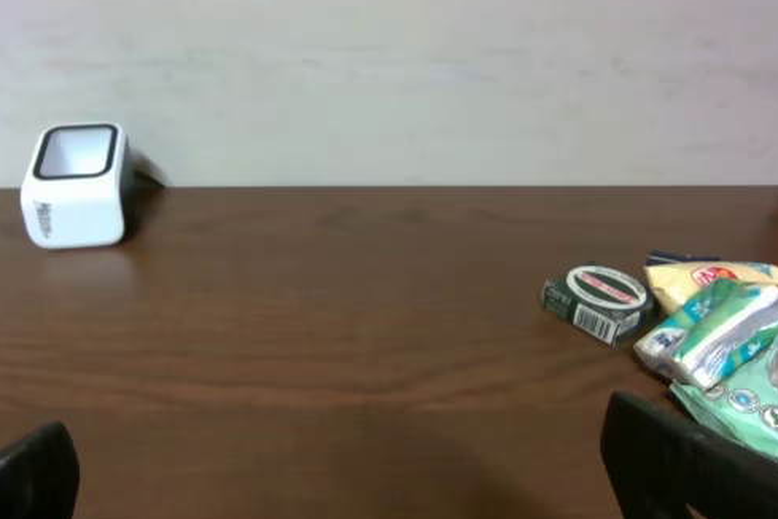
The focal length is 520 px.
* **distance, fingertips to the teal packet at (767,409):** 0.302 m.
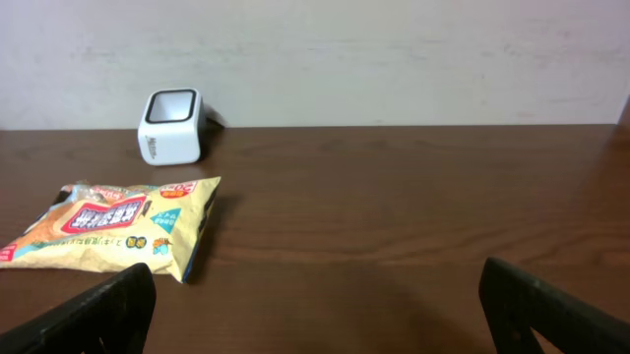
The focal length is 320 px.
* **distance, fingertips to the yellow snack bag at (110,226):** 0.296 m.
